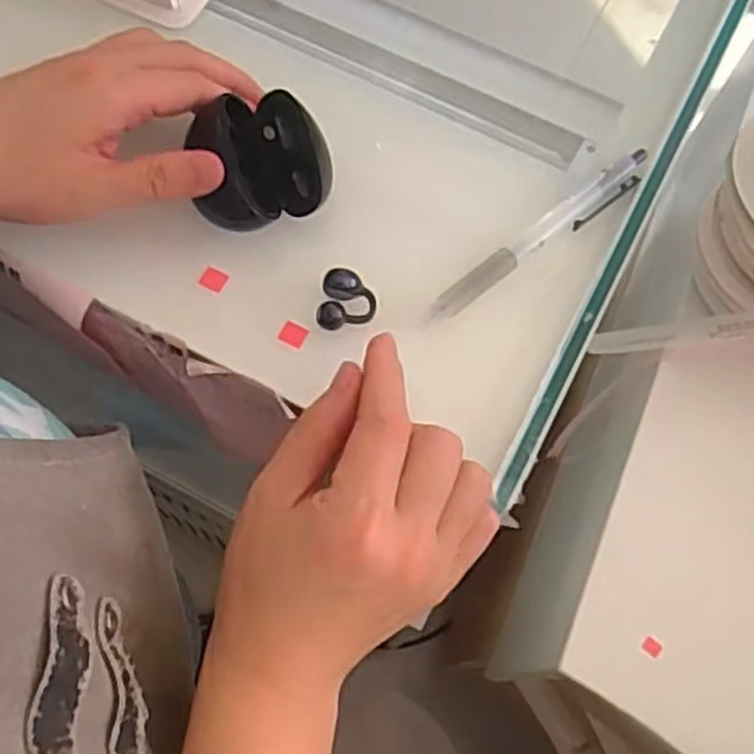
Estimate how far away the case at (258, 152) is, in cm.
36.1
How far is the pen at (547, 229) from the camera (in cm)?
37.1
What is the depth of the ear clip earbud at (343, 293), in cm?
35.3
